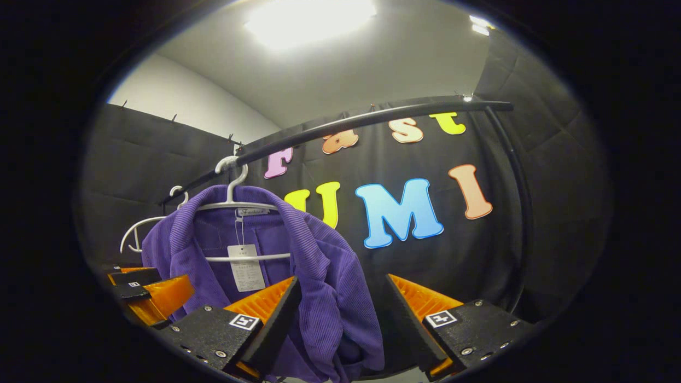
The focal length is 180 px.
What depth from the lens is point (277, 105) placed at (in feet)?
7.950

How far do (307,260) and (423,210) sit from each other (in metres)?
0.592

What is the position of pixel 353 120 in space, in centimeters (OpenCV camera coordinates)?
(1.7, -10.4, 20.7)

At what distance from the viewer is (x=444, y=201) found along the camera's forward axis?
660 mm

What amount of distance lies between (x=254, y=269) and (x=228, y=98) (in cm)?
284.1

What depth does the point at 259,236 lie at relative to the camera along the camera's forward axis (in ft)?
0.861

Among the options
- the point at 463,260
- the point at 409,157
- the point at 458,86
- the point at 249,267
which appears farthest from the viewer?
the point at 458,86

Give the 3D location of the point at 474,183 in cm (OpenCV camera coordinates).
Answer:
(60.9, -4.7, 62.7)

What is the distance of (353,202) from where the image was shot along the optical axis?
80.3cm

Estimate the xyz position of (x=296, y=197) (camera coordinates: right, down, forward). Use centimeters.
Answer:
(-24.0, 3.8, 92.8)

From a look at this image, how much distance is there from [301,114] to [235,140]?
1.637m

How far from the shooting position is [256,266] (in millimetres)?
241

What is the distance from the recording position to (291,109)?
2.564m

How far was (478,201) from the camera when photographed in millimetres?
591

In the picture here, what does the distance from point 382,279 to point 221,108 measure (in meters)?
2.820

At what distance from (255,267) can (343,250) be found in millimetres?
152

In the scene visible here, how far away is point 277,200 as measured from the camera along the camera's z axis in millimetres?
247

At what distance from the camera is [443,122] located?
839 mm

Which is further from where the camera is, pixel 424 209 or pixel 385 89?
pixel 385 89

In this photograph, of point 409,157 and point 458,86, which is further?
point 458,86

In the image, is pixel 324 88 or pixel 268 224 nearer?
pixel 268 224

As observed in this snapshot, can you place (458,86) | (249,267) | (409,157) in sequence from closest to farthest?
(249,267), (409,157), (458,86)

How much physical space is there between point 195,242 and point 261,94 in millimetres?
2786
